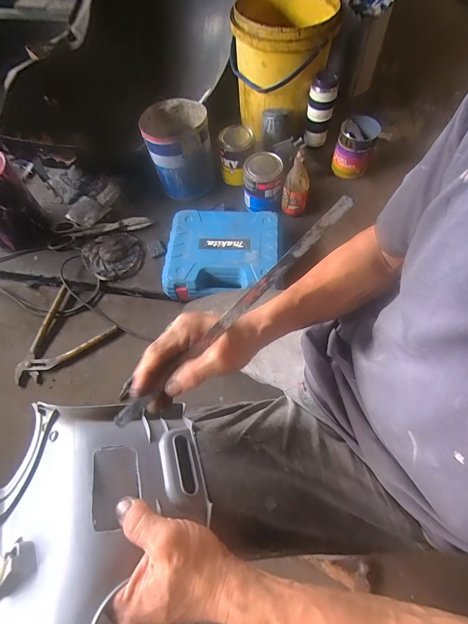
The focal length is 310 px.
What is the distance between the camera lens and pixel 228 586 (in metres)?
0.231

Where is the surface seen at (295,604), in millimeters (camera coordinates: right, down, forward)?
(44, 212, 227)

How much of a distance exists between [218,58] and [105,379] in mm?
959

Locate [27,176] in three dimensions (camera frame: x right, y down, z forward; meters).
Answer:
(-0.647, -0.424, 0.980)

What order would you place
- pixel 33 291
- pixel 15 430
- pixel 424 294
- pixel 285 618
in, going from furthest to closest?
pixel 33 291, pixel 15 430, pixel 424 294, pixel 285 618

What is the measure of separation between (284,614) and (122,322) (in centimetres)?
63.3

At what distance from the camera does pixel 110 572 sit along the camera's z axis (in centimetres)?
23.0

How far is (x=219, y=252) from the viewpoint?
2.428 ft

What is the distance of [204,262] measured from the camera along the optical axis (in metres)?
0.724

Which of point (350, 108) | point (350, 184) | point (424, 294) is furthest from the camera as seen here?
point (350, 108)

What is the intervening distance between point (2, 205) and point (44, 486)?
72.8cm

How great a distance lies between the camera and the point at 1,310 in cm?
78.2

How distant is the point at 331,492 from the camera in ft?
1.042

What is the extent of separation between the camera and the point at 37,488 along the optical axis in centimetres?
27.8

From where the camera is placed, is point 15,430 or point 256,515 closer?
point 256,515

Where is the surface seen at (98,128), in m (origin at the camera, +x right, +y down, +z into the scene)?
(-0.533, -0.719, 1.231)

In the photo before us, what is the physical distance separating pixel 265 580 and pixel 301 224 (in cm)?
77.5

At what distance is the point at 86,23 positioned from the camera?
2.690 feet

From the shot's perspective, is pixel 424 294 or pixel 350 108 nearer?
pixel 424 294

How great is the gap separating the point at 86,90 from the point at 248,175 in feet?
2.292

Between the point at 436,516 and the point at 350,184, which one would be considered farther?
the point at 350,184

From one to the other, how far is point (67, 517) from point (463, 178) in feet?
1.331

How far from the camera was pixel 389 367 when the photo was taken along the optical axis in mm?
323
